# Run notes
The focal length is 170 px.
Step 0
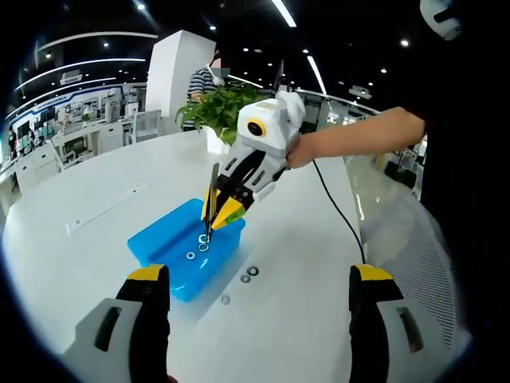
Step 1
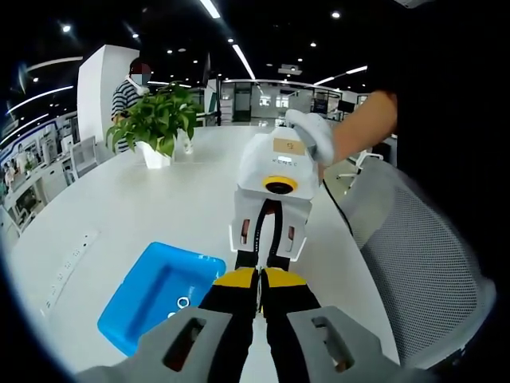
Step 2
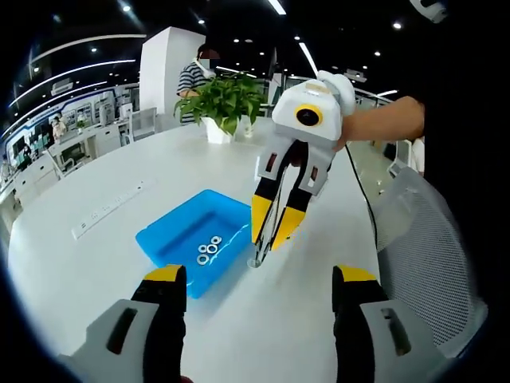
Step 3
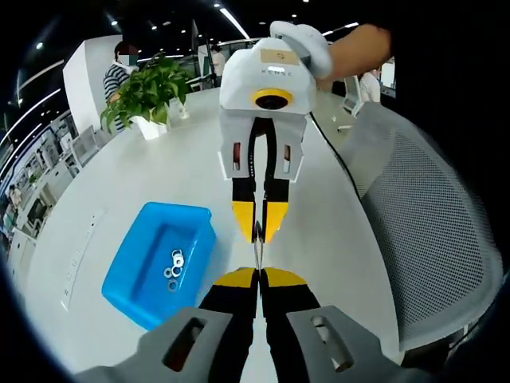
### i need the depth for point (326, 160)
356 millimetres

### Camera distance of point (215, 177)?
338 millimetres

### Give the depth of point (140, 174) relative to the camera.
387 millimetres

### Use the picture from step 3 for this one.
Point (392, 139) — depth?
227 millimetres

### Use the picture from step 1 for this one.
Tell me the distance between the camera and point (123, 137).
428 millimetres

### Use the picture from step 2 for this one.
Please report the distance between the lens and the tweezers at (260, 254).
169 millimetres

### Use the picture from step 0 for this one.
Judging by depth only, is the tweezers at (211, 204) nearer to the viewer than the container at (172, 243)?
yes

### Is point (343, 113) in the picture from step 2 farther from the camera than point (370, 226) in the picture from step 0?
no

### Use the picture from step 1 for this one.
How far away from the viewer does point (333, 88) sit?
4994 millimetres

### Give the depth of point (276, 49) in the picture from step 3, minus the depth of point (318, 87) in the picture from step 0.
-4802 millimetres

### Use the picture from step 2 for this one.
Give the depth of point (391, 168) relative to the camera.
1720 millimetres

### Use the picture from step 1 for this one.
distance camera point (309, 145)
133 millimetres

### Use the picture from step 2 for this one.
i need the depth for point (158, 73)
2113 millimetres

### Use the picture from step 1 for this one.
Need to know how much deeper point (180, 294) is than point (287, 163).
67 millimetres

